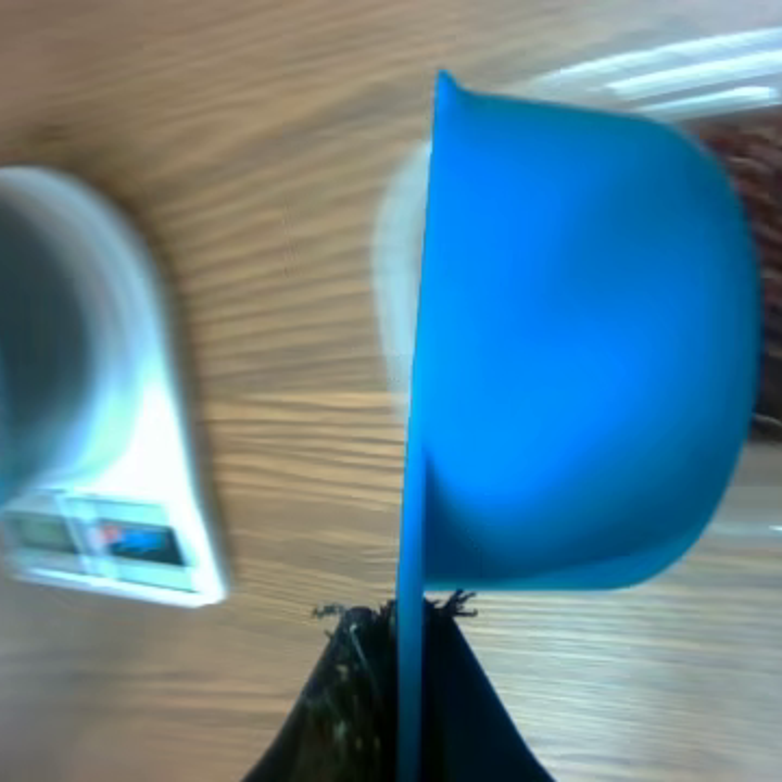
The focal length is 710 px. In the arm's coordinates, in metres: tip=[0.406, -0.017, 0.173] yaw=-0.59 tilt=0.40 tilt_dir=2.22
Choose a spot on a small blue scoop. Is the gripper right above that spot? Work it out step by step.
Small blue scoop: pixel (587, 368)
Where the gripper would land: (606, 349)
Error right in the image: about 0.016 m (as if seen from straight overhead; perspective puts the point's pixel left of the landing spot)
Error up in the image: about 0.035 m (as if seen from straight overhead; perspective puts the point's pixel below the landing spot)
Image right, in the arm's axes = (cos(yaw), sin(yaw)) = (cos(-0.59), sin(-0.59)) = (0.831, -0.556)
Image up, in the arm's axes = (-sin(yaw), cos(yaw)) = (0.556, 0.831)
Move = error right * image right + error up * image up = 0.016 * (0.831, -0.556) + 0.035 * (0.556, 0.831) = (0.033, 0.020) m
Goal = tip + move = (0.406, -0.017) + (0.033, 0.020) = (0.439, 0.003) m
Distance to move = sqrt(0.033^2 + 0.020^2) = 0.039 m
Lined up (within 0.02 m)? 0.039 >= 0.02, so no
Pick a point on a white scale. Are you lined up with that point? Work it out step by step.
White scale: pixel (109, 531)
Where the gripper would land: (606, 349)
Error right in the image: about -0.240 m
Error up in the image: about -0.118 m
Image right, in the arm's axes = (cos(yaw), sin(yaw)) = (cos(-0.59), sin(-0.59)) = (0.831, -0.556)
Image up, in the arm's axes = (-sin(yaw), cos(yaw)) = (0.556, 0.831)
Move = error right * image right + error up * image up = -0.240 * (0.831, -0.556) + (-0.118) * (0.556, 0.831) = (-0.265, 0.035) m
Goal = tip + move = (0.406, -0.017) + (-0.265, 0.035) = (0.141, 0.018) m
Distance to move = sqrt((-0.265)^2 + 0.035^2) = 0.267 m
Lined up (within 0.02 m)? 0.267 >= 0.02, so no
